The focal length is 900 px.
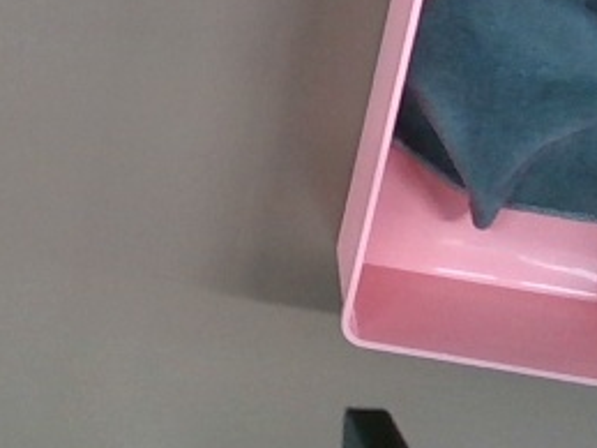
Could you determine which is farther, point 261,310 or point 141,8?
point 261,310

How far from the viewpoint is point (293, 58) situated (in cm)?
57.4

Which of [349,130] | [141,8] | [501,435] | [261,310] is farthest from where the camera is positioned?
[501,435]

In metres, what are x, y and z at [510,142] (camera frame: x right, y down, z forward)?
(0.126, -0.051, 0.564)

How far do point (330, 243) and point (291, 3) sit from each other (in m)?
0.166

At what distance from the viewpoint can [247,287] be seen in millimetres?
629

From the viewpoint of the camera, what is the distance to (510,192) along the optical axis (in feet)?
1.918

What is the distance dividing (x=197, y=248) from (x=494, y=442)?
256mm

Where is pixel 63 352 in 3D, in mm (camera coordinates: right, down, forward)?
(-168, 92, 636)

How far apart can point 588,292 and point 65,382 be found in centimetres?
36.6

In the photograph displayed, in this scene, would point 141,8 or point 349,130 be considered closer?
point 141,8

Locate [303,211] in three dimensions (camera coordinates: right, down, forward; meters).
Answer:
(0.002, -0.009, 0.613)

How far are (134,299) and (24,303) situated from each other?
79 mm

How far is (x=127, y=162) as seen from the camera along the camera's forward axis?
589 millimetres

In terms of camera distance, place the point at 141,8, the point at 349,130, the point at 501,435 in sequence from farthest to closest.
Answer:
the point at 501,435, the point at 349,130, the point at 141,8

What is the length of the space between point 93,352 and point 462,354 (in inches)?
10.05

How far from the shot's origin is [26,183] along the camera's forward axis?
58.8 cm

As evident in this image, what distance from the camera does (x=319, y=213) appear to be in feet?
2.018

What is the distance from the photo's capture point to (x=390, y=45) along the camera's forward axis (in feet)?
1.749

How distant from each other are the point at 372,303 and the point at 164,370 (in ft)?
0.546

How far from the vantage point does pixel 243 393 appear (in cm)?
65.9

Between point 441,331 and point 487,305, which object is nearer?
point 441,331

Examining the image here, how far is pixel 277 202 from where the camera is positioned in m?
0.609
